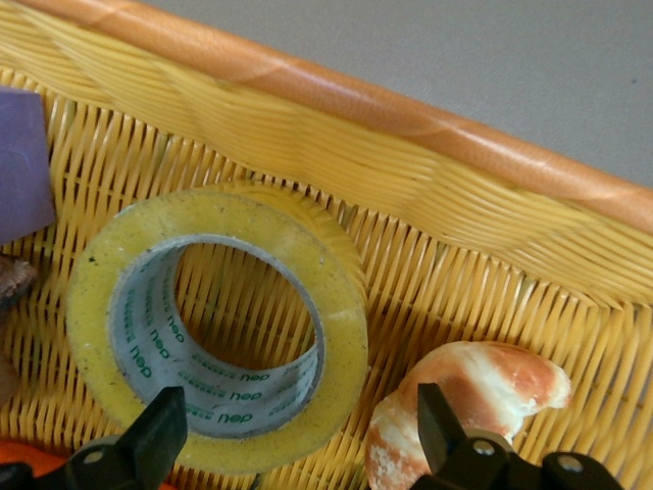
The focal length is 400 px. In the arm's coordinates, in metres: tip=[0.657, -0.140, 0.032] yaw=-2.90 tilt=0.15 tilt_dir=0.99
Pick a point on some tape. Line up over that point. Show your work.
Tape: pixel (255, 421)
Spot straight below the gripper: (303, 390)
Gap right in the image ≈ -0.017 m
Gap up in the image ≈ -0.007 m
Image right, in the arm's axes = (cos(yaw), sin(yaw)) = (cos(-2.90), sin(-2.90)) = (-0.971, -0.239)
Image up, in the arm's axes = (-sin(yaw), cos(yaw)) = (0.239, -0.971)
Move = gap right · image right + gap up · image up = -0.017 · (-0.971, -0.239) + (-0.007) · (0.239, -0.971) = (0.015, 0.011) m
Goal = tip + move = (0.657, -0.140) + (0.015, 0.011) = (0.672, -0.129) m
Length of the move = √(0.015² + 0.011²) = 0.019 m
Lined up before the move (within 0.02 m)? 0.019 < 0.02, so yes
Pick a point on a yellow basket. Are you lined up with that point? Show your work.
Yellow basket: pixel (488, 237)
Spot straight below the gripper: (303, 390)
Gap right in the image ≈ 0.070 m
Gap up in the image ≈ 0.065 m
Image right, in the arm's axes = (cos(yaw), sin(yaw)) = (cos(-2.90), sin(-2.90)) = (-0.971, -0.239)
Image up, in the arm's axes = (-sin(yaw), cos(yaw)) = (0.239, -0.971)
Move = gap right · image right + gap up · image up = 0.070 · (-0.971, -0.239) + 0.065 · (0.239, -0.971) = (-0.052, -0.080) m
Goal = tip + move = (0.657, -0.140) + (-0.052, -0.080) = (0.605, -0.220) m
Length of the move = √((-0.052)² + (-0.080)²) = 0.095 m
Lined up (within 0.02 m)? 0.095 ≥ 0.02, so no
